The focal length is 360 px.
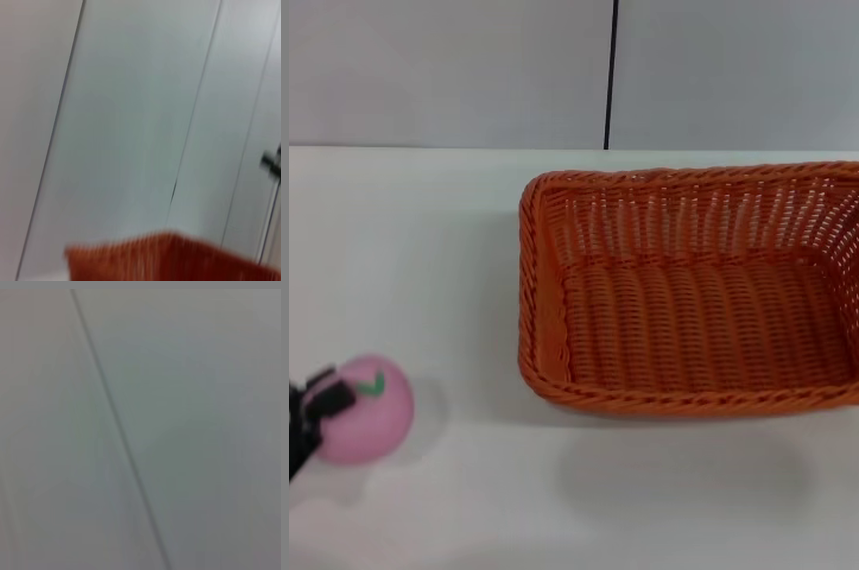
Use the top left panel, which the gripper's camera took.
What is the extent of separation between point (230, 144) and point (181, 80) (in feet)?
0.959

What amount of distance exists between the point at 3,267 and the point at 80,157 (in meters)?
0.194

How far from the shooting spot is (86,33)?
524 millimetres

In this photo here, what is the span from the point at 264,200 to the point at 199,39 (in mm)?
662

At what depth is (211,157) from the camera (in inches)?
34.81

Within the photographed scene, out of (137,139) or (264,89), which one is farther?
(264,89)

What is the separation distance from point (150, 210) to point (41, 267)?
0.874 feet

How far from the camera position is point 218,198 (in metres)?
0.950

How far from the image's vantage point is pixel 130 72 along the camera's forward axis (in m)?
0.611

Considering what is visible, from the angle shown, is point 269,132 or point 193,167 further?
point 269,132

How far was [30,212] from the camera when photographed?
0.521 meters

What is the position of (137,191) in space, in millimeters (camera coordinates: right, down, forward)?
(-6, 100, 692)

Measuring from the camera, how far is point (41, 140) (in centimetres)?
50.3

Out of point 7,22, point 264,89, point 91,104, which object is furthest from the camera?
point 264,89

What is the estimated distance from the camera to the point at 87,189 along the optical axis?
23.50 inches

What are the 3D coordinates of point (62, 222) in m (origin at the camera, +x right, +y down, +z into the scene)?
(-0.124, 0.131, 0.561)

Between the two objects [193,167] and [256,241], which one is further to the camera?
[256,241]

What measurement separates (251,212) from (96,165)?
27.27 inches

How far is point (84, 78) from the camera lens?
0.540 m

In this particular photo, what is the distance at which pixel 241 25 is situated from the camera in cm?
85.4

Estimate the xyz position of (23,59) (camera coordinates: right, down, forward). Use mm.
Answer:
(-149, -102, 447)

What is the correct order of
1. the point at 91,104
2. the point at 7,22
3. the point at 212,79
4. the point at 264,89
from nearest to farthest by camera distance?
the point at 7,22 < the point at 91,104 < the point at 212,79 < the point at 264,89

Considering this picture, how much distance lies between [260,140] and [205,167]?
11.15 inches
